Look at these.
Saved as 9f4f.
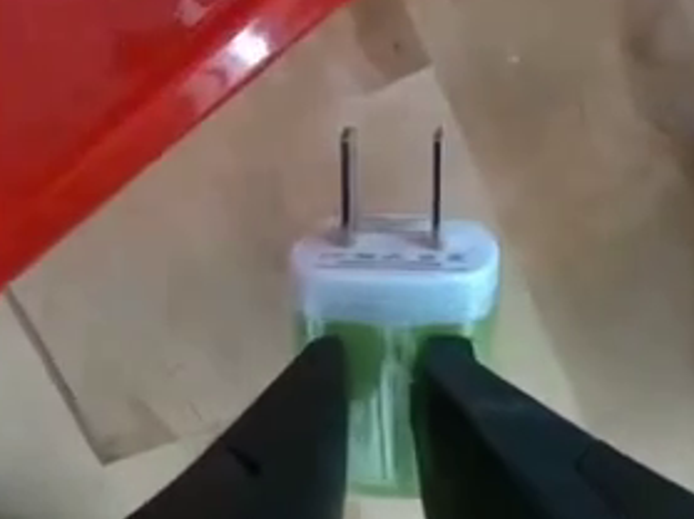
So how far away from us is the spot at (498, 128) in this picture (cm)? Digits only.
12.6
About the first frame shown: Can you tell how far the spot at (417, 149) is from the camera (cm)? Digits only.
12.9
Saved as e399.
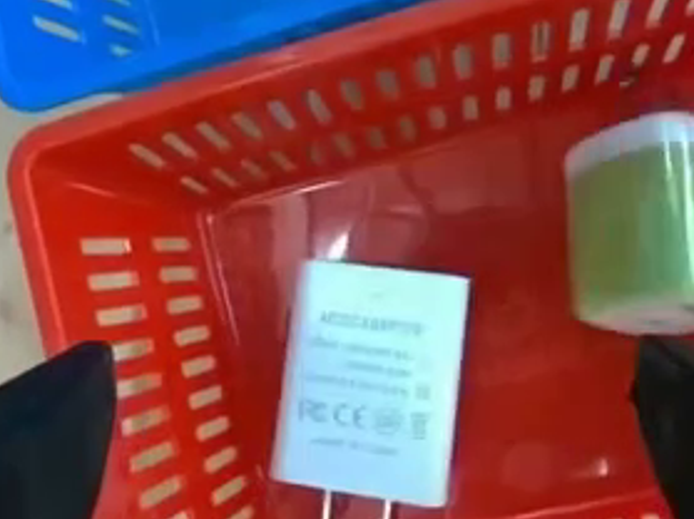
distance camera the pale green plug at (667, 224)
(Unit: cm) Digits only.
15.3
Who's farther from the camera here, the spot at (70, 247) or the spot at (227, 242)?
spot at (227, 242)
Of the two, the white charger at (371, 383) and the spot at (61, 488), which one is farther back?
white charger at (371, 383)
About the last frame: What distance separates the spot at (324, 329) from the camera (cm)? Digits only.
16.9
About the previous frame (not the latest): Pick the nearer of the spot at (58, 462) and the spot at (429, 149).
spot at (429, 149)
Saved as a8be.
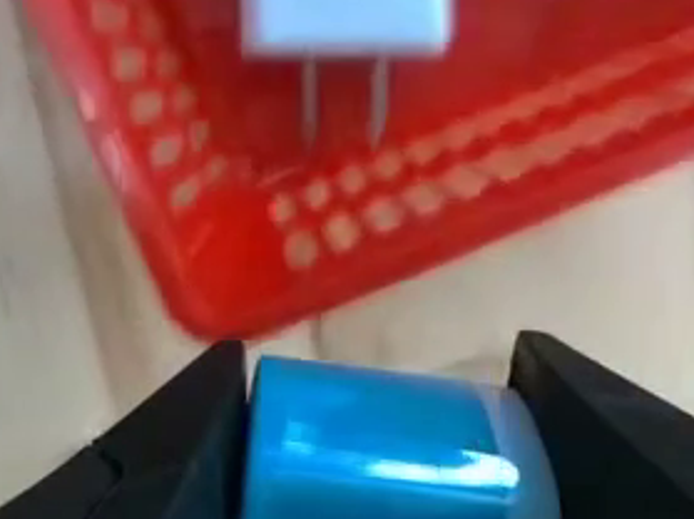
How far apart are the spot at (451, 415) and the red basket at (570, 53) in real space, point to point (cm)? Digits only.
10.7
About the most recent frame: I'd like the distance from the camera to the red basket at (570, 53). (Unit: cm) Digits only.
17.0
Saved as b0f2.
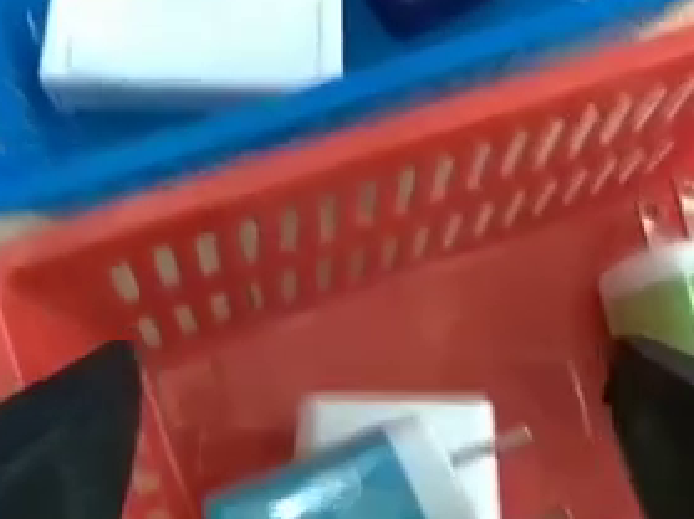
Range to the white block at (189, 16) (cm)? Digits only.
17.5
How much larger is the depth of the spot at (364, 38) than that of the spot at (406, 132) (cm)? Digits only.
6.4
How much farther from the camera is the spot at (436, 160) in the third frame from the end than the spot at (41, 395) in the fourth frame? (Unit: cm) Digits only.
10.4
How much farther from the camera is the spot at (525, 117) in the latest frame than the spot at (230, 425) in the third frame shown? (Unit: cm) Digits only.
5.0
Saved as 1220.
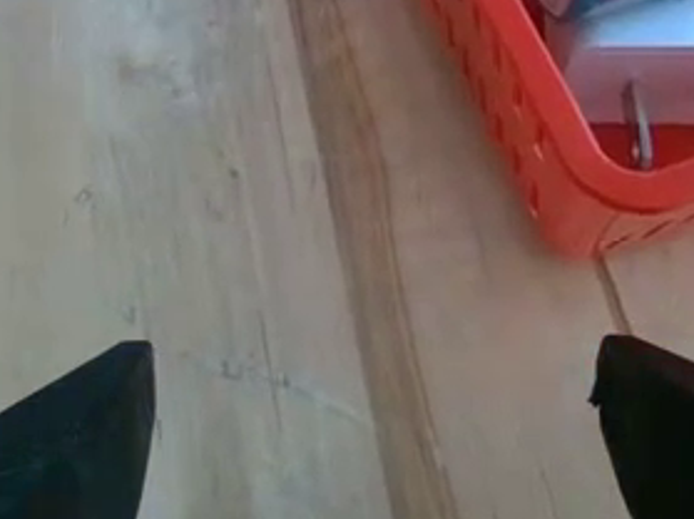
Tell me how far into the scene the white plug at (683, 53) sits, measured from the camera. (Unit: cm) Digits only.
12.9
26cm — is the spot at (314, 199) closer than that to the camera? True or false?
true
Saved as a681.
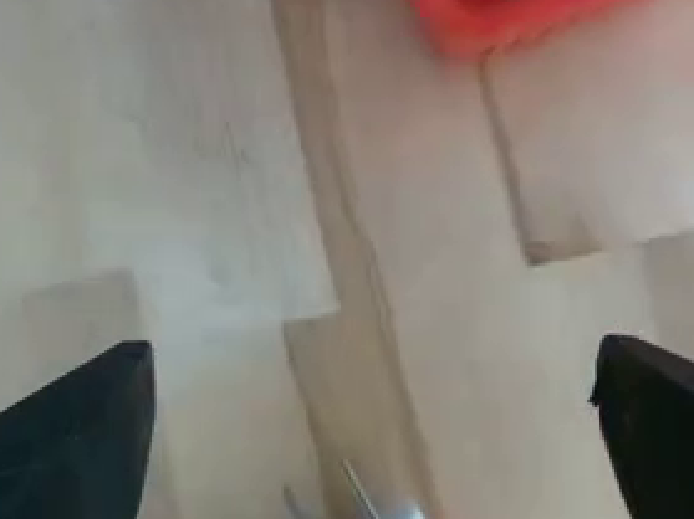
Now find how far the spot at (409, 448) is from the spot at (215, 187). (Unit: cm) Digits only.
7.5
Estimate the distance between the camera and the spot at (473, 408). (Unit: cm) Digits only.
18.3
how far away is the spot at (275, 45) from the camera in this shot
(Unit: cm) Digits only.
19.3
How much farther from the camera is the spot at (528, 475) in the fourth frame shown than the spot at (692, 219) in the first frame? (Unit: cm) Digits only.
4.3
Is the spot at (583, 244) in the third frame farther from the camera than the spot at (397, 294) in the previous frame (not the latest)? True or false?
true
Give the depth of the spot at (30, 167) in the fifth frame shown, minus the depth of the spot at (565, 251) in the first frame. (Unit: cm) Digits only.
2.6
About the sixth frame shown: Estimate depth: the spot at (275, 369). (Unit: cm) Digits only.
18.5
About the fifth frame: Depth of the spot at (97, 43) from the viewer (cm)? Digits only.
16.7
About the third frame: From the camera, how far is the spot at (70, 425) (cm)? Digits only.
17.3
